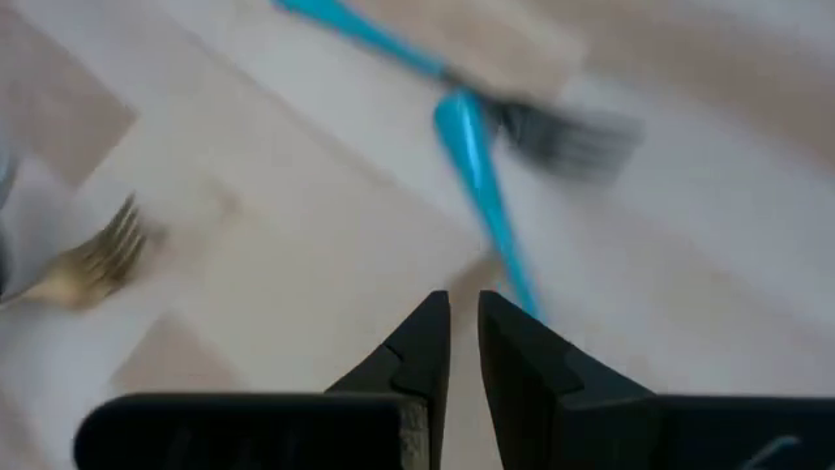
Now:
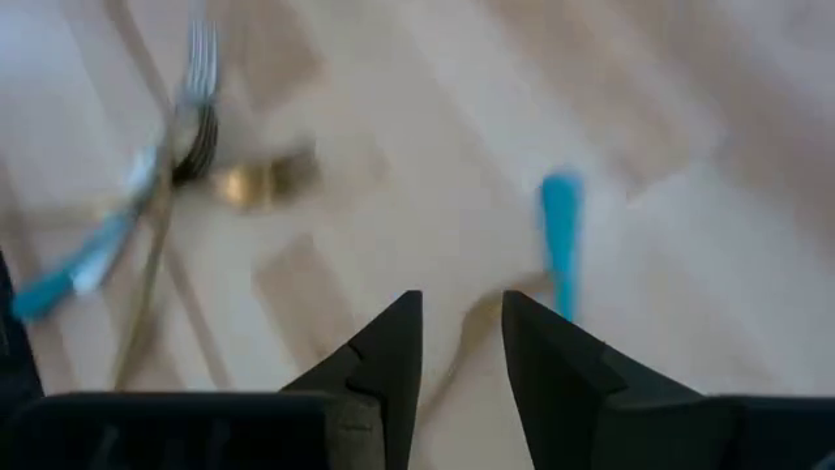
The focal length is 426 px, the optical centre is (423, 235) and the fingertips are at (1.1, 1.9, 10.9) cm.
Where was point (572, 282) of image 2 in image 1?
[519, 261]
